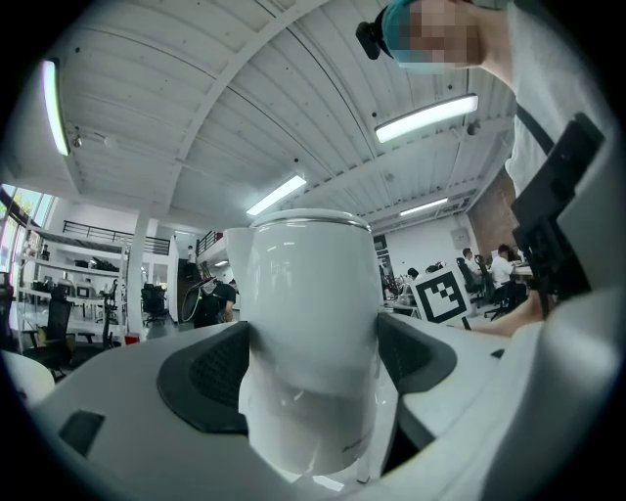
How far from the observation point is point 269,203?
6.477 feet

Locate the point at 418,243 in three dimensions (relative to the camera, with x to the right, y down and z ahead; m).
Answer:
(3.365, -0.248, 4.176)

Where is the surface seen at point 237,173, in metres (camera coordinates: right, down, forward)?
(-1.073, -1.083, 1.790)

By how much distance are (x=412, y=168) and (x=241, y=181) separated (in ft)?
9.045

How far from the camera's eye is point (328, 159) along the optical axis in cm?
177.9

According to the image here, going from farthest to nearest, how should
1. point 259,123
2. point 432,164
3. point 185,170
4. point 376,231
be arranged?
point 376,231, point 432,164, point 185,170, point 259,123

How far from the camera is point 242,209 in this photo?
2.688 meters

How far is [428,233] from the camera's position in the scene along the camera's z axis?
399.0 cm

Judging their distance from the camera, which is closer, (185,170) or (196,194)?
(185,170)

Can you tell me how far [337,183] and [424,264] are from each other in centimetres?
394.4

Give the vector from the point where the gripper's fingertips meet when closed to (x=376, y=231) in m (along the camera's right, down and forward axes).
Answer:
(2.043, -0.695, 4.508)

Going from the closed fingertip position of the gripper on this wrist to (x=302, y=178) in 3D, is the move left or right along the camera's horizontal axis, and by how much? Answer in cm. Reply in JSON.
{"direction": "left", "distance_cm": 13.6}

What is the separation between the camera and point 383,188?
8.390 ft

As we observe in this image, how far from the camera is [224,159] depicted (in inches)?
59.92

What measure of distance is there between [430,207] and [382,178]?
6.961 ft

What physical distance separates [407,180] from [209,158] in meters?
3.164

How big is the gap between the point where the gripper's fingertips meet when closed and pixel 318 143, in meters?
1.941

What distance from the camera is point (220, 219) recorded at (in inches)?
112.93

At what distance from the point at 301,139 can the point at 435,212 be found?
4.328 m

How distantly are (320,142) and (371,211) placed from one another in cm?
243.8

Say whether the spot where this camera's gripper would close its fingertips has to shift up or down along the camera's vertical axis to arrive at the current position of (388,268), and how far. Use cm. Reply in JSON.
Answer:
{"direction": "down", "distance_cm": 55.5}

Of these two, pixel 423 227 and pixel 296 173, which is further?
pixel 423 227

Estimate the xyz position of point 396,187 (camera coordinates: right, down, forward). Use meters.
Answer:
(1.615, -1.241, 2.525)

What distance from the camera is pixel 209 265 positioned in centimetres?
472.2

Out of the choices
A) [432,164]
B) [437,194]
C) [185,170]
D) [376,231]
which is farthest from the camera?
[376,231]

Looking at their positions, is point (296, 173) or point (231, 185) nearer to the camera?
point (296, 173)

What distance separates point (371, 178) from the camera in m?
2.265
